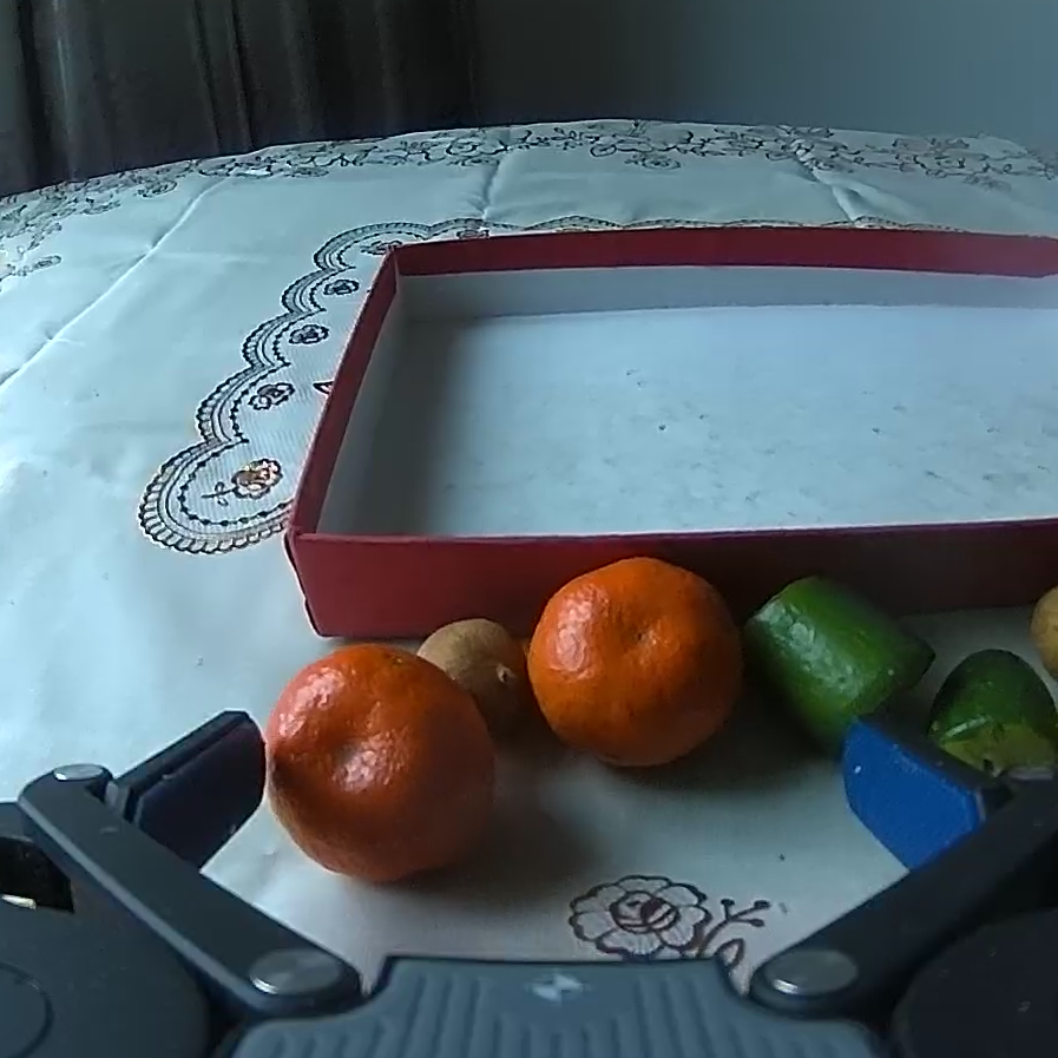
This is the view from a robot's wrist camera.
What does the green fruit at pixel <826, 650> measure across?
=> Approx. 2.8cm
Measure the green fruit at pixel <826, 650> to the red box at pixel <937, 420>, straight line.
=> Approx. 15.0cm
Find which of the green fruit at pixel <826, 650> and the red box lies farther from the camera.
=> The red box
